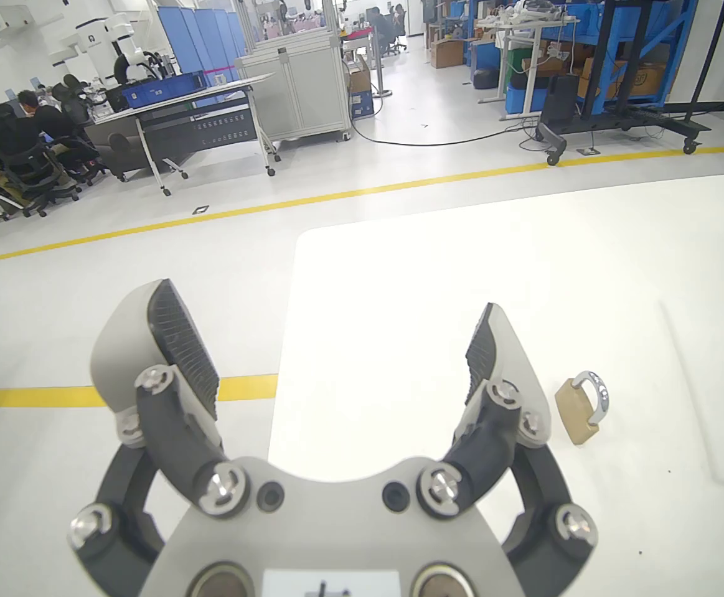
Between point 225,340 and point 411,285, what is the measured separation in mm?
1155

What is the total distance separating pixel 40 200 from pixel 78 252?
1.936m

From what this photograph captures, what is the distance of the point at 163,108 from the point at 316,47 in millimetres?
1432

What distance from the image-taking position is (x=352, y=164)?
8.170 feet

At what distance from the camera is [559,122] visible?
81.54 inches

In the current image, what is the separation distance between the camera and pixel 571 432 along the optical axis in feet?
0.846

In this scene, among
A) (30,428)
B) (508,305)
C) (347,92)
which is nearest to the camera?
(508,305)

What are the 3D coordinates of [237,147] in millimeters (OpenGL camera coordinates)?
(-1448, 1765, -3303)

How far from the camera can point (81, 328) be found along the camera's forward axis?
4.878 feet

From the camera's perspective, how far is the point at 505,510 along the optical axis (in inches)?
9.12

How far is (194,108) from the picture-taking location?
2.365m

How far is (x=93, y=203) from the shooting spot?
283.9 centimetres

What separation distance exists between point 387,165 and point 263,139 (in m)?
1.261

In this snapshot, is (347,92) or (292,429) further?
(347,92)

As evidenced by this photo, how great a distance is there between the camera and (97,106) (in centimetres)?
296.5

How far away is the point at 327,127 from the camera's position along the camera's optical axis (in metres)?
2.922

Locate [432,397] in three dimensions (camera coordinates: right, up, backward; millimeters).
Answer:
(69, -97, -298)

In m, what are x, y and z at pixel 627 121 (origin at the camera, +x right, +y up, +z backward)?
(1.869, 1.242, -2.037)

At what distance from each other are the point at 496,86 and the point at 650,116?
219.0cm

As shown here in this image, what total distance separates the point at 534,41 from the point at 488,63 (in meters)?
1.665

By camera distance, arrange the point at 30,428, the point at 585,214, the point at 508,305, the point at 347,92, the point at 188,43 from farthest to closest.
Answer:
1. the point at 188,43
2. the point at 347,92
3. the point at 30,428
4. the point at 585,214
5. the point at 508,305

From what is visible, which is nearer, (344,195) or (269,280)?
(269,280)

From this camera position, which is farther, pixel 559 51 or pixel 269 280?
pixel 559 51
